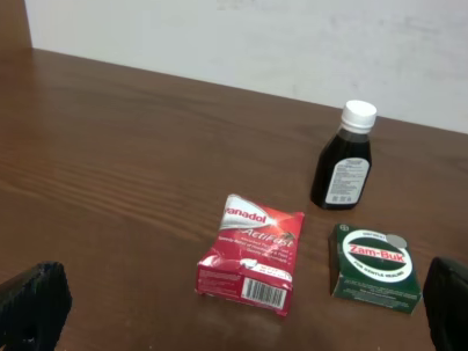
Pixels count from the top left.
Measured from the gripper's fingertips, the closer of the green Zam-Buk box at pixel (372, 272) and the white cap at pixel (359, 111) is the green Zam-Buk box.
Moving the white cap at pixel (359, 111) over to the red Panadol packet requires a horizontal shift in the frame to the left.
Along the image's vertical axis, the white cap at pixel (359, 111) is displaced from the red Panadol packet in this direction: up.
